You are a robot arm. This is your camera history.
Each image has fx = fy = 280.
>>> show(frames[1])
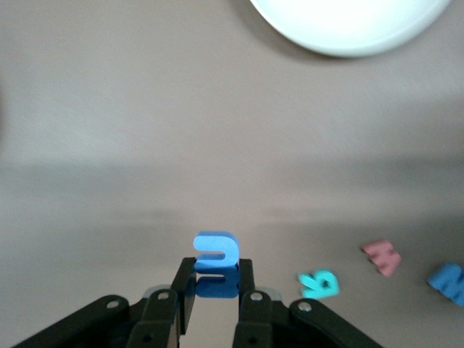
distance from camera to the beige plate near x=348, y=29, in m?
0.248 m
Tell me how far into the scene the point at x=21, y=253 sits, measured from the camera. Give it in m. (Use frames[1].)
0.285 m
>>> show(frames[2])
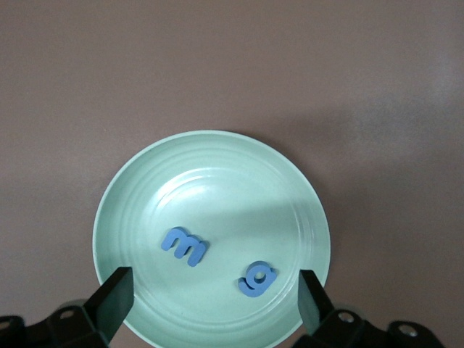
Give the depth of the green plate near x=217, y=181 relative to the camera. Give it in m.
0.251 m
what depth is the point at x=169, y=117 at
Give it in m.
0.253 m
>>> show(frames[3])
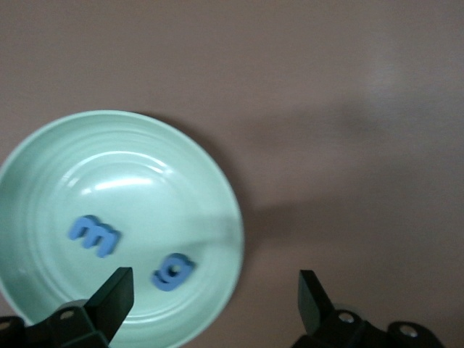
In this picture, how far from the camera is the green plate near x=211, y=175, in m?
0.217 m
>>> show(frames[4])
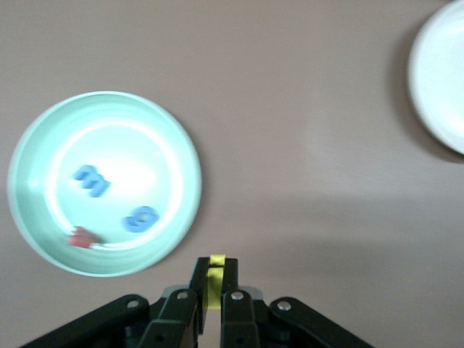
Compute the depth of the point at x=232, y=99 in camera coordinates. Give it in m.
0.336 m
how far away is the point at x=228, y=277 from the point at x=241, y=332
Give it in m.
0.050 m
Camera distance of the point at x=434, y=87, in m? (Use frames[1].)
0.266 m
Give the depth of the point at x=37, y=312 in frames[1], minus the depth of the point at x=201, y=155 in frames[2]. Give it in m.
0.046 m
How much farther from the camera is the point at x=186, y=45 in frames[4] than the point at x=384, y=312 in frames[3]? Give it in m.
0.087 m
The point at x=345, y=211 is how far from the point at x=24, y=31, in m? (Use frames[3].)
0.303 m
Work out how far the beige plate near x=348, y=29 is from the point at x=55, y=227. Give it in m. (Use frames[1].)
0.338 m
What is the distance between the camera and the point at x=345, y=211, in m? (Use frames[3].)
0.239 m
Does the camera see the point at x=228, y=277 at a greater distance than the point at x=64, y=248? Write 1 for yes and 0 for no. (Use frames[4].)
0
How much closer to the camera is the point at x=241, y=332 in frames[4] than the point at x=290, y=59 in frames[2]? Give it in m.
0.156 m
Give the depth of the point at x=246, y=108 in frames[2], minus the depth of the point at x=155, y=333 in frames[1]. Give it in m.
0.162 m
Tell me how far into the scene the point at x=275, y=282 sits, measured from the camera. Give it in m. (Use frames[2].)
0.254 m
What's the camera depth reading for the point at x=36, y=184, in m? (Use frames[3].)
0.228 m
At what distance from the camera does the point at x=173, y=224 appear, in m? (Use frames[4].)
0.313 m
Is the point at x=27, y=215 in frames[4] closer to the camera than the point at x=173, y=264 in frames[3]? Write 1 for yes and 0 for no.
0
